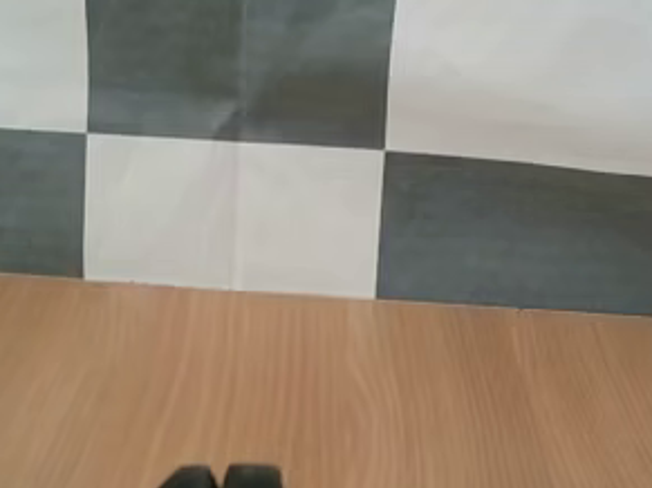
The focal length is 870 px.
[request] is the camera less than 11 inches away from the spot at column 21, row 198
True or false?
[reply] False.
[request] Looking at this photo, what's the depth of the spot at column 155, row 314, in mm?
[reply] The camera is 448 millimeters from the spot at column 155, row 314.
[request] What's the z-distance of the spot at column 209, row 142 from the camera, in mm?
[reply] Roughly 457 millimeters.
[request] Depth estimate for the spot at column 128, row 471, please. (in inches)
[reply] It's roughly 13.5 inches from the lens.
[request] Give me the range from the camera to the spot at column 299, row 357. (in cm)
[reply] 42.2 centimeters.
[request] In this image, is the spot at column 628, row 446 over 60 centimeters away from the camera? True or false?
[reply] False.
